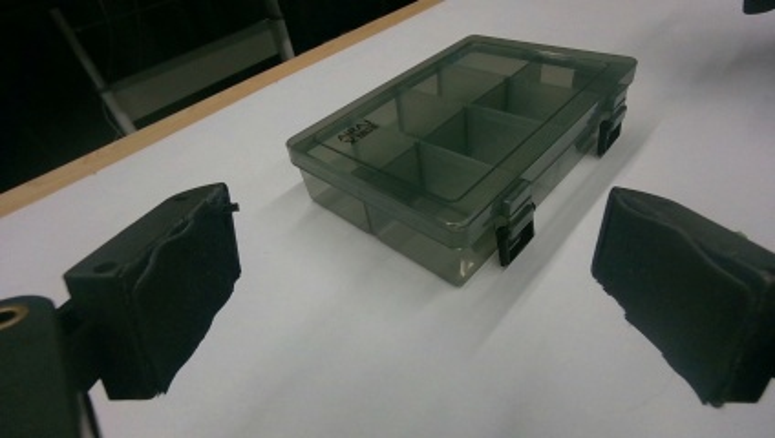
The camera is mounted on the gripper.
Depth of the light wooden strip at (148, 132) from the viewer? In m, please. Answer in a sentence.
The distance between the lens and the light wooden strip at (148, 132) is 0.441 m.
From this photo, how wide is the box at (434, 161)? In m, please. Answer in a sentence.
The span of the box at (434, 161) from edge to edge is 0.211 m.
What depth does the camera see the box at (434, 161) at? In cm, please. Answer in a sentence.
In camera coordinates, the box at (434, 161) has a depth of 22.0 cm.
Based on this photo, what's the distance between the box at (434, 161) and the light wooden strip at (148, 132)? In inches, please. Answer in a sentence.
The real-world distance between the box at (434, 161) and the light wooden strip at (148, 132) is approximately 14.6 in.
